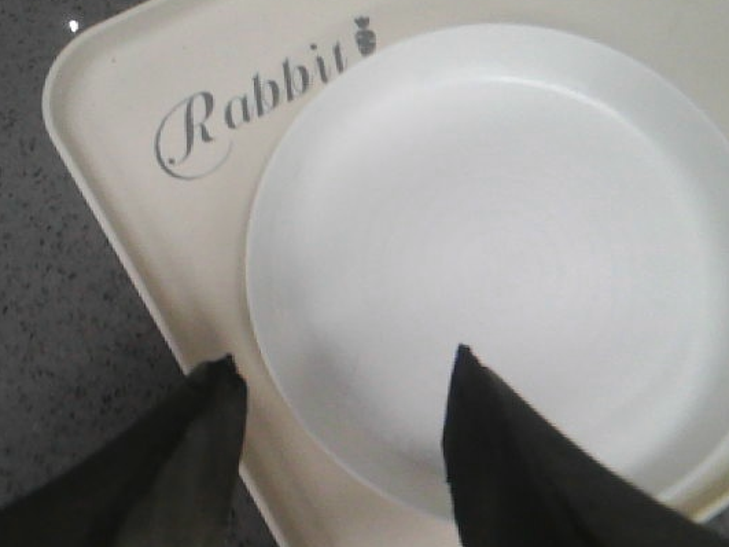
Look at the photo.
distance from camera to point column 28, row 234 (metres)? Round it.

About 0.25 metres.

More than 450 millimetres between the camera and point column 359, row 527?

no

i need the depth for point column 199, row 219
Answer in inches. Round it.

I'd estimate 10 inches.

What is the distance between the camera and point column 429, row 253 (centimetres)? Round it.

About 25 centimetres from the camera.

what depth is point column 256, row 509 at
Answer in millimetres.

About 230 millimetres.

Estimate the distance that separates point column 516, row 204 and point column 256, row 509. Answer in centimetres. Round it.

About 15 centimetres apart.

